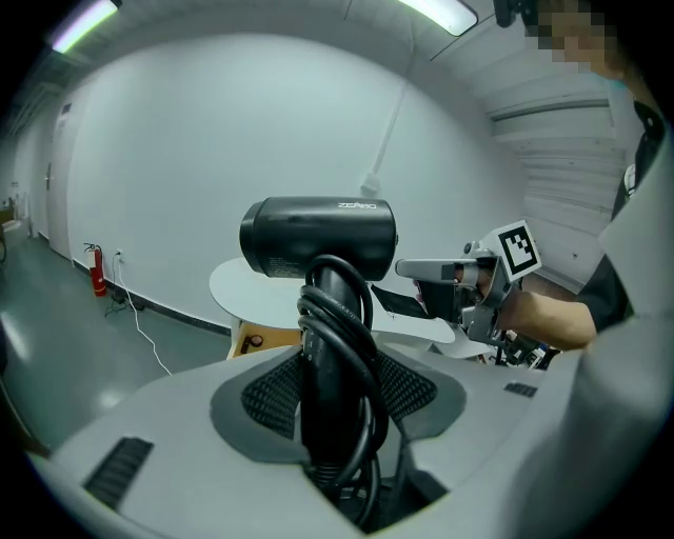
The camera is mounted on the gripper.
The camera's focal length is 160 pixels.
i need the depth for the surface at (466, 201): 40.6 in
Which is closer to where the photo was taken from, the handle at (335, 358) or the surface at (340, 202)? The handle at (335, 358)
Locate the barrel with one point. (317, 239)
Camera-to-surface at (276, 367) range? 3.0 in
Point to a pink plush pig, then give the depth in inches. I don't see any pink plush pig in this image.
